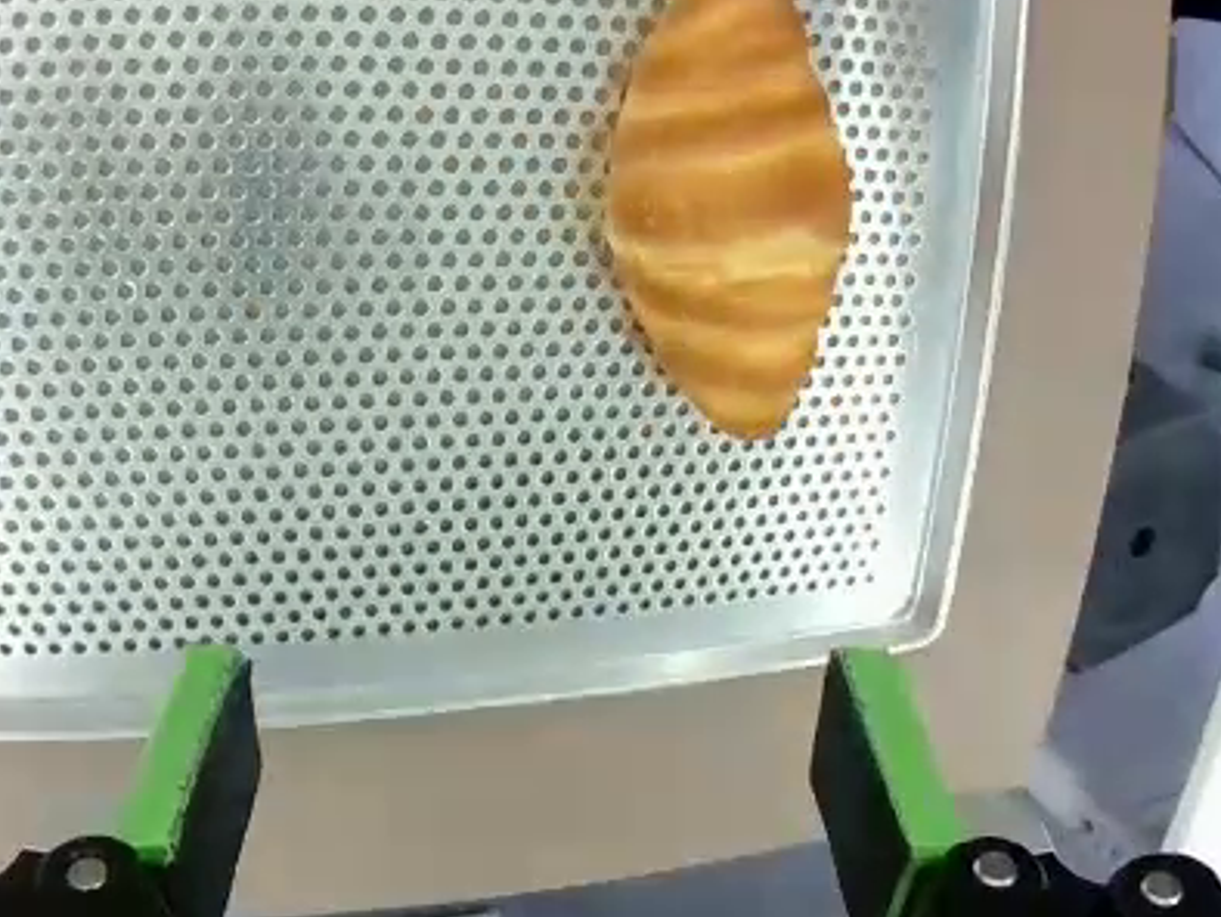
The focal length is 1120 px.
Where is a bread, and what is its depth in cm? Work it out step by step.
Position in the image: (726, 196)
Edges: (602, 188), (850, 188)
Size in pixels = 850 - 602 = 248 px
True size ≈ 6.9 cm
Depth = focal length · true size / size in pixels = 1120 · 6.9 / 248 = 31.2 cm
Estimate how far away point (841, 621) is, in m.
0.399
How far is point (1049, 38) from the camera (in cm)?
35.7
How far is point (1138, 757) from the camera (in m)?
1.788
